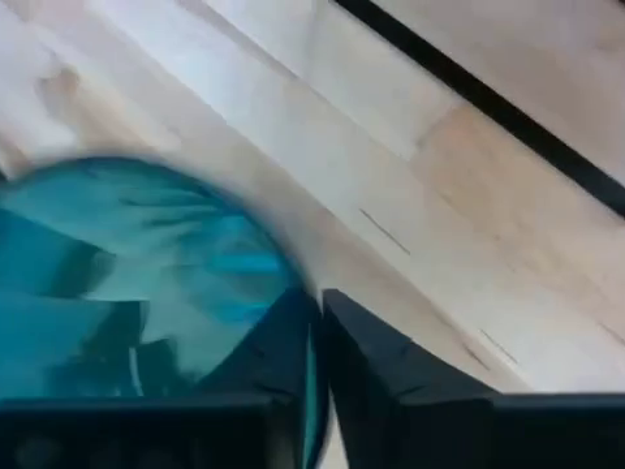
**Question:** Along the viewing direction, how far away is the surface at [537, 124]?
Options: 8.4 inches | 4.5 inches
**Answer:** 8.4 inches

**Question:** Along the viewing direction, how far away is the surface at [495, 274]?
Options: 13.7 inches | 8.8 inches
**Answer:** 8.8 inches

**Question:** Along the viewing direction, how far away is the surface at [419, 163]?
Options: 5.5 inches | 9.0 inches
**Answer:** 9.0 inches

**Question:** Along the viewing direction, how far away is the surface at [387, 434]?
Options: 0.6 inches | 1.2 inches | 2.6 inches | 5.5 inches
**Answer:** 2.6 inches

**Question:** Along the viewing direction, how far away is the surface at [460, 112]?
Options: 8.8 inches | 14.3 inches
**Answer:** 8.8 inches

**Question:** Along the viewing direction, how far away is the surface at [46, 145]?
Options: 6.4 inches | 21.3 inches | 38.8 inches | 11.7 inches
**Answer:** 11.7 inches

